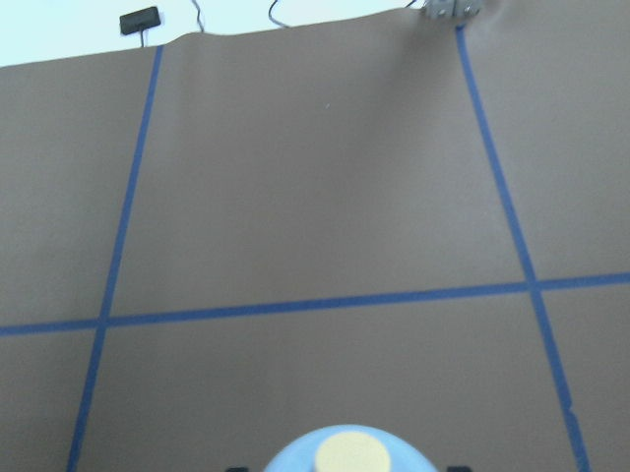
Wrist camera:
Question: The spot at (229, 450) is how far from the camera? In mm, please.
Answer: 367 mm

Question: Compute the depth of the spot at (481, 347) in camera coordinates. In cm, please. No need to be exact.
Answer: 38 cm

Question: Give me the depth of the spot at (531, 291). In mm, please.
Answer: 402 mm

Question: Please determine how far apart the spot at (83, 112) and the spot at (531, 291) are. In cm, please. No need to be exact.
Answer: 56 cm

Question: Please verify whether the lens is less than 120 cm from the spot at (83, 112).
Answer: Yes

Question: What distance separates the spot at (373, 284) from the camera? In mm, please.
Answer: 423 mm

